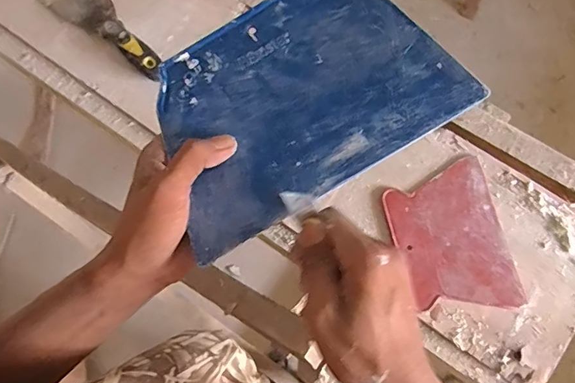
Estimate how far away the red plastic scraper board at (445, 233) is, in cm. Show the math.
Edge pixels: (459, 157), (510, 308)
Actual size ≈ 17.4 cm
Size in the image = √((510 − 459)² + (308 − 157)²) = 159 px
Focal length ≈ 470 px
Distance = focal length × actual size / size in the image = 470 × 17.4 / 159 = 51.4 cm
